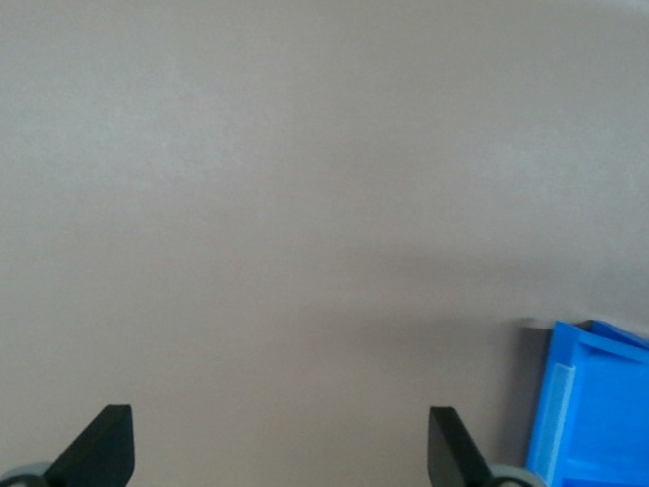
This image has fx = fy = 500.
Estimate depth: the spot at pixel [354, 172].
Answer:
Close to 608mm.
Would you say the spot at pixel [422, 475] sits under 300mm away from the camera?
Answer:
No
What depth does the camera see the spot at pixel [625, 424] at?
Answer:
661mm from the camera.
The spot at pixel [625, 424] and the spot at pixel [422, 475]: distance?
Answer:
Best guess: 275mm.
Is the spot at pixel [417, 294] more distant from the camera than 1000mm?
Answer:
No
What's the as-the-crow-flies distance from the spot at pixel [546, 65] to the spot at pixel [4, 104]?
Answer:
~644mm
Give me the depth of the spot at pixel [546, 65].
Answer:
I'd estimate 607mm.
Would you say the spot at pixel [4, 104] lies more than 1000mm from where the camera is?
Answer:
No
